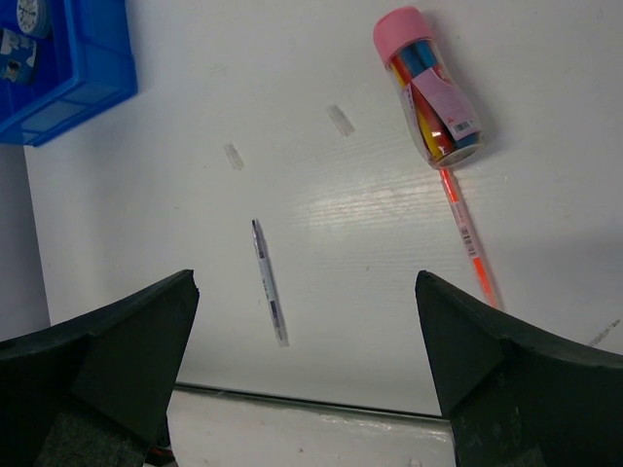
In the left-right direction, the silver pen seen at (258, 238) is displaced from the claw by 6.5 cm to the left.
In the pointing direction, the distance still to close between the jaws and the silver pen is 19.0 cm.
